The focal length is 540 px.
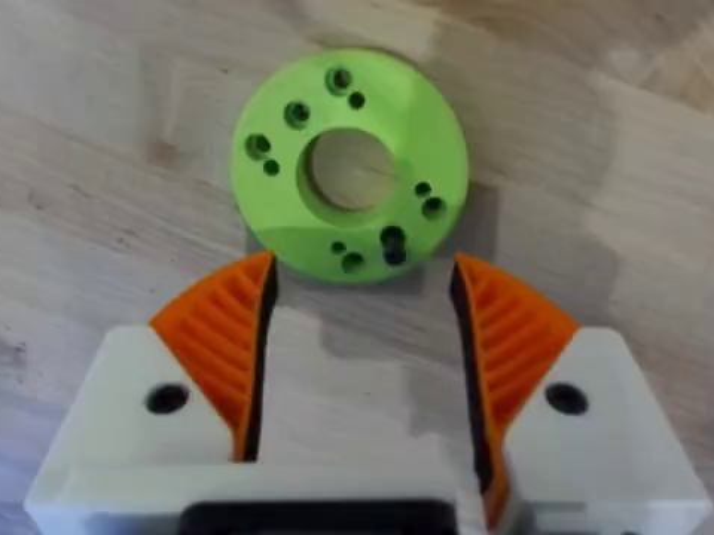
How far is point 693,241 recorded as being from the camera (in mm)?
222

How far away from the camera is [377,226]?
0.212 m

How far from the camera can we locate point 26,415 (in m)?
0.296

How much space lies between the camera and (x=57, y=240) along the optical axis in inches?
9.85

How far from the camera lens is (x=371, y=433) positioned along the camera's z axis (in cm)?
27.6

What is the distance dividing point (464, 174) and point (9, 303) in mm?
228

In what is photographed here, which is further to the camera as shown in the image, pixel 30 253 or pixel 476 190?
pixel 30 253

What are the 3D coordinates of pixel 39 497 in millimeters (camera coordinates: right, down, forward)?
(-64, 47, 110)

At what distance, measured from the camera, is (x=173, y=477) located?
0.368 ft

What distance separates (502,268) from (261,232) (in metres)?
0.103

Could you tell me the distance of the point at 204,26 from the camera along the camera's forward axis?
206mm

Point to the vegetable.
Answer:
(350,164)

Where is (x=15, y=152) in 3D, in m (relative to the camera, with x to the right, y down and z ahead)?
(-0.149, -0.050, 0.235)

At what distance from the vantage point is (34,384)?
0.287m

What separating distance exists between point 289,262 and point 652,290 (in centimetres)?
15.4

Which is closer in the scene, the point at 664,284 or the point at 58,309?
the point at 664,284

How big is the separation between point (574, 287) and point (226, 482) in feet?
0.579

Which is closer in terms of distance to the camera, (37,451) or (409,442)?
(409,442)
